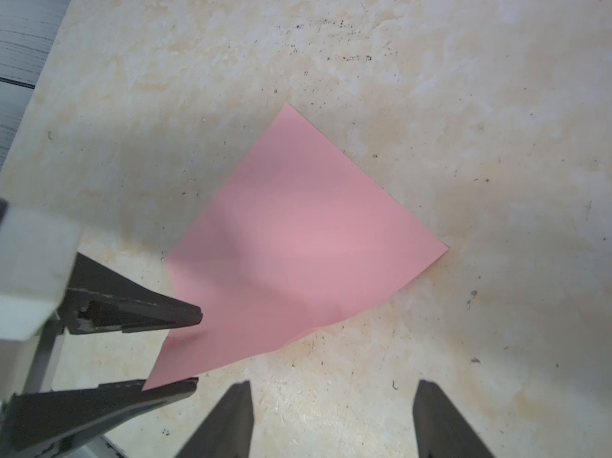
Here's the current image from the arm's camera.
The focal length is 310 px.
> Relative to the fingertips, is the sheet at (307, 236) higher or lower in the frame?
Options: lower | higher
higher
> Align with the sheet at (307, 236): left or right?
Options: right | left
left
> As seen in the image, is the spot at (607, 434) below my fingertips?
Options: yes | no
yes
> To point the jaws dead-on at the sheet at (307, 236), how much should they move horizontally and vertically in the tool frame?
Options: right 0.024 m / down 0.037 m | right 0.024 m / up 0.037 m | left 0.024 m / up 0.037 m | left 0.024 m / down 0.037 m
left 0.024 m / down 0.037 m
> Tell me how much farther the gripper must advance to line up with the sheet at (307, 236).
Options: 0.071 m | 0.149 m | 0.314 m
0.149 m
